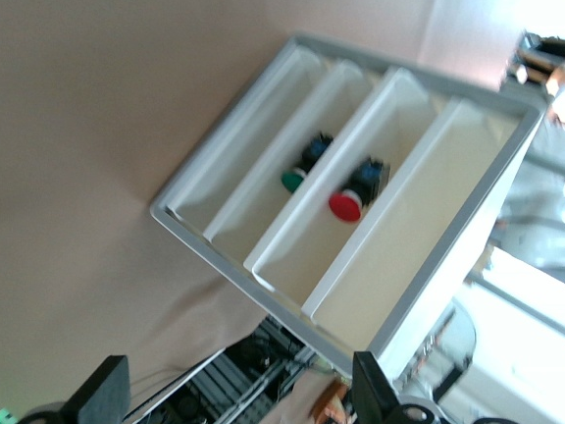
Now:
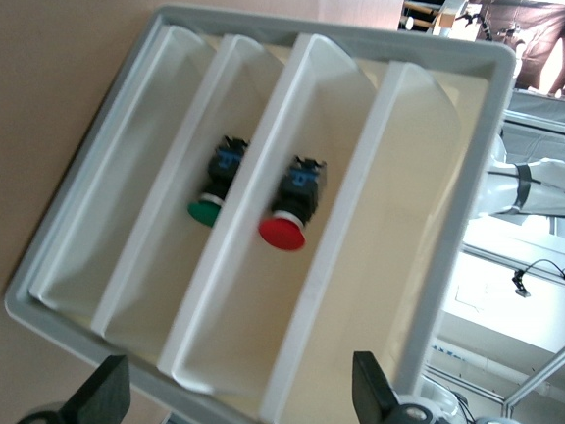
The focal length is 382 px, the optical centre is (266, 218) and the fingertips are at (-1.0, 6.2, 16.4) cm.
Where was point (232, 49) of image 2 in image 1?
[340, 70]
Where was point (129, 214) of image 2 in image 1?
[239, 173]
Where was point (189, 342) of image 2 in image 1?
[267, 256]
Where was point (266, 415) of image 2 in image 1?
[306, 310]
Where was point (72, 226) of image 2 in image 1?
[202, 170]
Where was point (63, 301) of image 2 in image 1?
[186, 217]
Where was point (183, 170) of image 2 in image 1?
[284, 150]
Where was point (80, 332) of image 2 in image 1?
[196, 236]
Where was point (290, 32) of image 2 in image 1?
[385, 63]
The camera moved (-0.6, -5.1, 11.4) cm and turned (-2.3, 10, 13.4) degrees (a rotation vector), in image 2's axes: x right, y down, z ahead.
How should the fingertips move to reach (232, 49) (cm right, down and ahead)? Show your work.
Match in image 1: (340, 70)
Lens distortion: small
With the camera's turn undone = (340, 70) rotated by (2.3, -10, -13.4) degrees = (236, 48)
Disparity in x = 236 - 232 = 4 px, too small to triangulate
Depth by eye: about 30.2 cm
Right of the camera = (x - centre x) * depth / focal length = (232 - 266) * 30.2 / 382 = -2.7 cm
Down from the camera = (y - centre y) * depth / focal length = (49 - 218) * 30.2 / 382 = -13.4 cm
Offset = (right, down, depth) - fingertips = (-2.7, -13.4, 30.2) - (-1.0, 6.2, 16.4) = (-1.7, -19.6, 13.8) cm
If I closed now, would that point be between the fingertips? no
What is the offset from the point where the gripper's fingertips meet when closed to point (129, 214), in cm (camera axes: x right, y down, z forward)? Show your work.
Match in image 1: (239, 173)
Lens distortion: small
With the camera's turn undone = (239, 173) rotated by (2.3, -10, -13.4) degrees = (159, 172)
Disparity in y = 172 - 214 = -42 px
Pixels from centre = 172 - 218 = -46 px
Depth = (focal length * move down - pixels from centre * move ahead) / disparity = (382 * (-5.1) - (-46) * 11.4) / (-42) = (-1948.2 - (-524.4)) / (-42) = -1423.8 / (-42) = 33.9 cm
Right of the camera = (x - centre x) * depth / focal length = (129 - 266) * 33.9 / 382 = -12.2 cm
Down from the camera = (y - centre y) * depth / focal length = (214 - 218) * 33.9 / 382 = -0.4 cm
Offset = (right, down, depth) - fingertips = (-12.2, -0.4, 33.9) - (-1.0, 6.2, 16.4) = (-11.2, -6.6, 17.5) cm
If I closed now, would that point be between the fingertips? no
